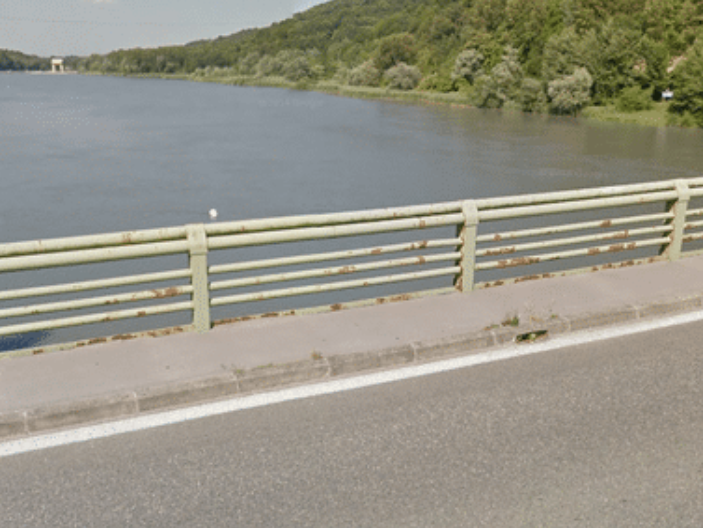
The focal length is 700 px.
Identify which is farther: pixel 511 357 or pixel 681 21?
pixel 681 21

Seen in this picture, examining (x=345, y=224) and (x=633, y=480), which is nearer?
(x=633, y=480)

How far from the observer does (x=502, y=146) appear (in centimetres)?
4855

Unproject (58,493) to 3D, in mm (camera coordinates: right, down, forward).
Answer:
(-1683, 1318, 3921)

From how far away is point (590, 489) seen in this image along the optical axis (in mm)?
4167

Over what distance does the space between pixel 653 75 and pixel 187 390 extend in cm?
7789

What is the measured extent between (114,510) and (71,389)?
1.33 m

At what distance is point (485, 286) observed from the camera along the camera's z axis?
7.39 meters

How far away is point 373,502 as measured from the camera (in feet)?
13.0

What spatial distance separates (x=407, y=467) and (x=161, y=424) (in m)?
1.68

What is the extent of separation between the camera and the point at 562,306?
6857 millimetres

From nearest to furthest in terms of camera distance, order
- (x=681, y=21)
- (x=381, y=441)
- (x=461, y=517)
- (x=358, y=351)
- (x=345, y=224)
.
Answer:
1. (x=461, y=517)
2. (x=381, y=441)
3. (x=358, y=351)
4. (x=345, y=224)
5. (x=681, y=21)

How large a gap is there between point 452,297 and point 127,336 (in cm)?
317

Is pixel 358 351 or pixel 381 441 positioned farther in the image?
pixel 358 351

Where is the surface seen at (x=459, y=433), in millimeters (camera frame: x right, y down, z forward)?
(717, 1135, 4733)

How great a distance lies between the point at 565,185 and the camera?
34236 mm

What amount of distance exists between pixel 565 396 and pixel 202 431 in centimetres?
269

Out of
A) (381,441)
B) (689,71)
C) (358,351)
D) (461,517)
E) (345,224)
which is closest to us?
(461,517)

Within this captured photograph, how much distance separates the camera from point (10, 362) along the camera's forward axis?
5248mm

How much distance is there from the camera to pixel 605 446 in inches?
183

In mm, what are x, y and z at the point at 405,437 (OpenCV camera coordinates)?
(352, 1148, 4663)

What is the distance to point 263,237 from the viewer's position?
6.06 meters

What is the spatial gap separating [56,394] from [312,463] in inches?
74.4
